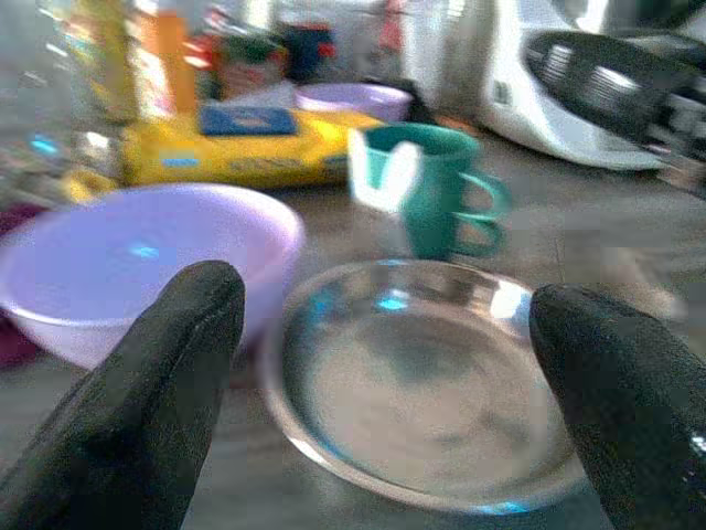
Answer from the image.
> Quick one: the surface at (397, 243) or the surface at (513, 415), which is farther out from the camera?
The surface at (397, 243).
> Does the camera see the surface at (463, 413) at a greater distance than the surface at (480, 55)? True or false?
False.
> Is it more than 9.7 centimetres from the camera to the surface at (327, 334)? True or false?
True.
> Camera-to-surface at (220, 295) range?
8.7 centimetres.
